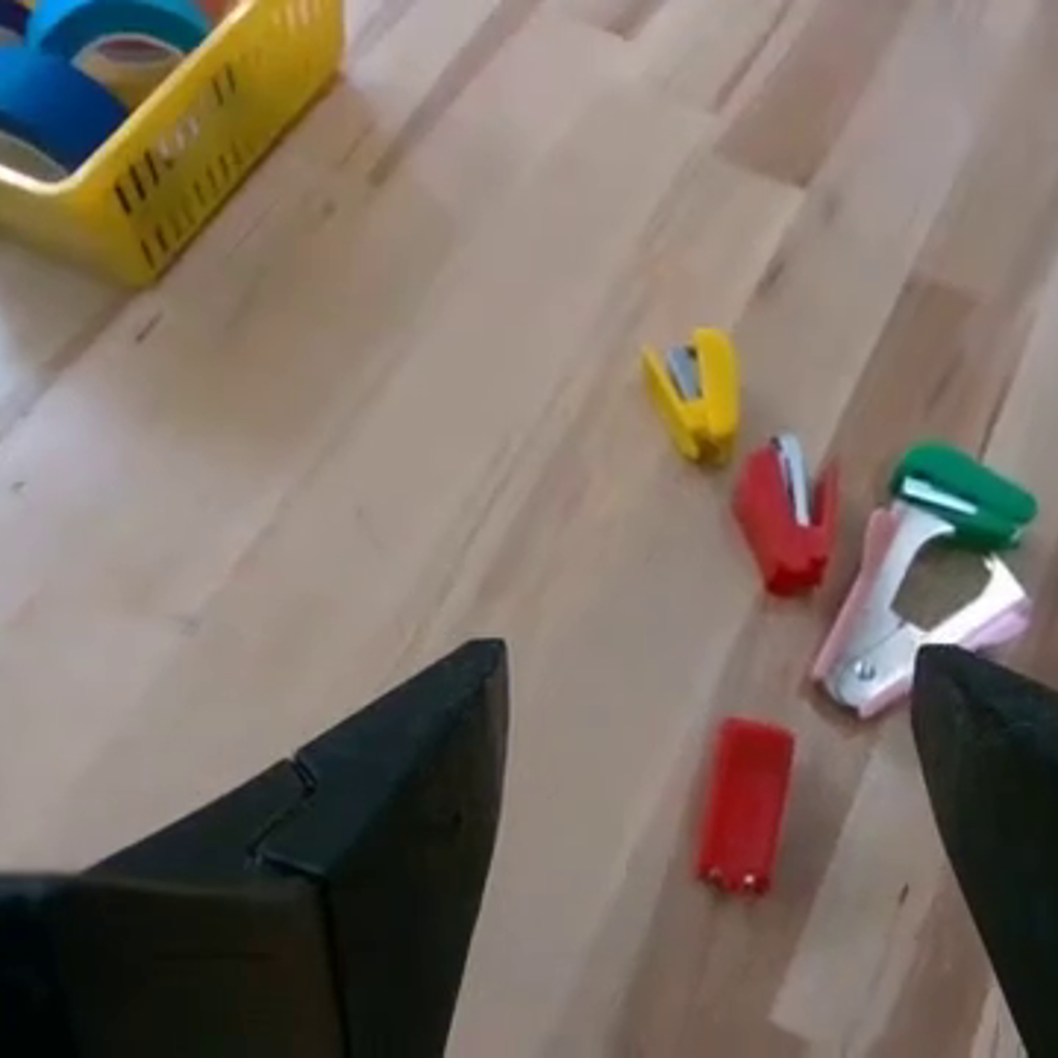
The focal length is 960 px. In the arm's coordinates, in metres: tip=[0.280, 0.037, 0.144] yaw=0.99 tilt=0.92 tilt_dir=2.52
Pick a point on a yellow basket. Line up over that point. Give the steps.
Yellow basket: at (116, 218)
Where the gripper would land: (643, 933)
Offset right in the image ~ -0.156 m
Offset up in the image ~ 0.186 m
Image right, in the arm's axes = (cos(yaw), sin(yaw)) = (cos(0.99), sin(0.99)) = (0.549, 0.836)
Image up, in the arm's axes = (-sin(yaw), cos(yaw)) = (-0.836, 0.549)
Move = offset right * image right + offset up * image up = -0.156 * (0.549, 0.836) + 0.186 * (-0.836, 0.549) = (-0.241, -0.028) m
New position = tip + move = (0.280, 0.037) + (-0.241, -0.028) = (0.039, 0.009) m
Length of the move = sqrt((-0.241)**2 + (-0.028)**2) = 0.243 m
Lined up to begin with (within 0.02 m)? 0.243 >= 0.02, so no
